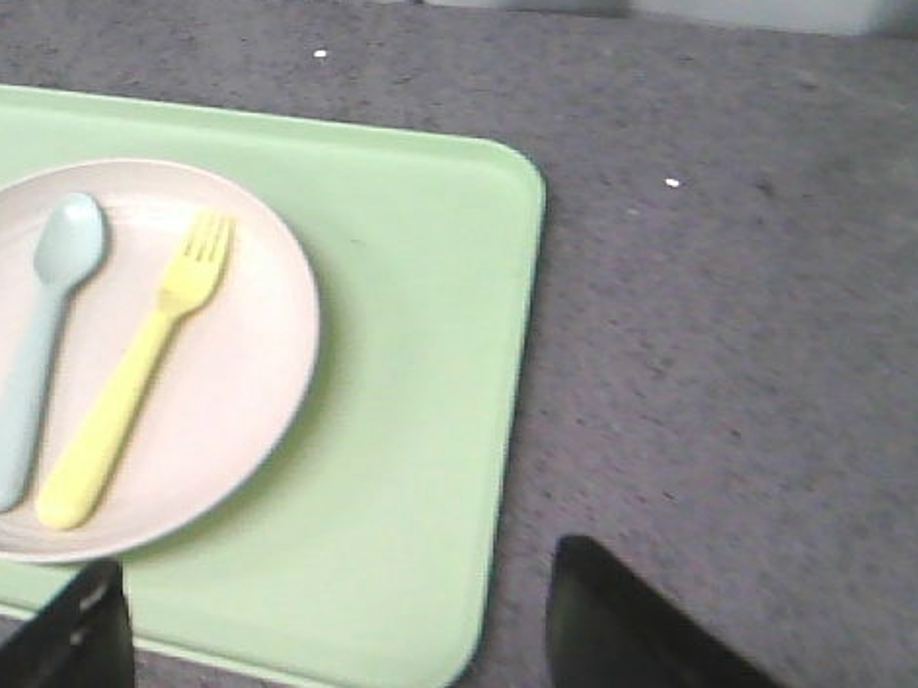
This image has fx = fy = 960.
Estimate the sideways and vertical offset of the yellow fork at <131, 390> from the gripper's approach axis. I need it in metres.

To line the gripper up with the yellow fork at <131, 390> in its own frame, it should move 0.090 m left and 0.086 m down.

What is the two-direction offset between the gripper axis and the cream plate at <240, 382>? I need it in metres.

The in-plane displacement from the gripper axis to the cream plate at <240, 382> amounts to 0.044 m left and 0.086 m down.

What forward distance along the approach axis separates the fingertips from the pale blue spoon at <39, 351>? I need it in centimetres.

I'd say 30.4 cm.

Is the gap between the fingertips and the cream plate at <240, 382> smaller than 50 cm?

yes

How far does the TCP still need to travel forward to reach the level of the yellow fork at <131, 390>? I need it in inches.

I'd say 11.1 in.

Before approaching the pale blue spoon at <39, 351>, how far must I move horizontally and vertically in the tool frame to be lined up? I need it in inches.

The alignment correction needed for the pale blue spoon at <39, 351> in the tool frame is 5.3 in left and 3.0 in down.

